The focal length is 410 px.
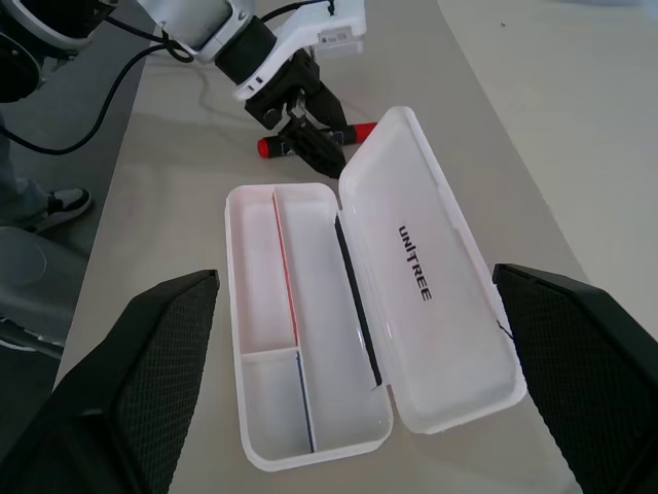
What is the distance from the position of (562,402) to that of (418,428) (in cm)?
16.1

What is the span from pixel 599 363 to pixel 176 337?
73 millimetres

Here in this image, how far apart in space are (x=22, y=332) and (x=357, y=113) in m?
0.40

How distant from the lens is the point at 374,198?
0.28 m

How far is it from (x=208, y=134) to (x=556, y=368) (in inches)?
13.61

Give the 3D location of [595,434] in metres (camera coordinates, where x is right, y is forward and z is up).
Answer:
(0.044, 0.066, -0.031)

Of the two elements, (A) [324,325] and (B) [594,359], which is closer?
(B) [594,359]

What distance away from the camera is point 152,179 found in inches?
12.91

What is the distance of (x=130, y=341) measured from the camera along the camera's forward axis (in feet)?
0.21

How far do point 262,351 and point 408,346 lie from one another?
9.0cm

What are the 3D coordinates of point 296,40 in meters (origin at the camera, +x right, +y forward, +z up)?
(-0.019, 0.287, 0.146)

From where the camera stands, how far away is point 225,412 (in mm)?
239

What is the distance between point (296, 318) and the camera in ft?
0.90

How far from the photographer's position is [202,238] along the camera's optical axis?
0.30 metres

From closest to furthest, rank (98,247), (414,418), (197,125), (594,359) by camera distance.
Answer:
(594,359), (414,418), (98,247), (197,125)

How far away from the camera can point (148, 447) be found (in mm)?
63

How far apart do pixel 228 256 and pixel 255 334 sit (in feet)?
0.20

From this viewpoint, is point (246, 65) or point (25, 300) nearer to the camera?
point (246, 65)

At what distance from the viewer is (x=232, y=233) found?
0.31m

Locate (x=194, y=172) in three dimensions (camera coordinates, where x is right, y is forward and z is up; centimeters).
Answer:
(-10.8, 33.8, 6.2)

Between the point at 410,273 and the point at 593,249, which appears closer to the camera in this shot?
the point at 410,273

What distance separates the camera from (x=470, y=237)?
207 millimetres

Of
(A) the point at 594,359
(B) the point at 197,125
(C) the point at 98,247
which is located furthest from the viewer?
(B) the point at 197,125
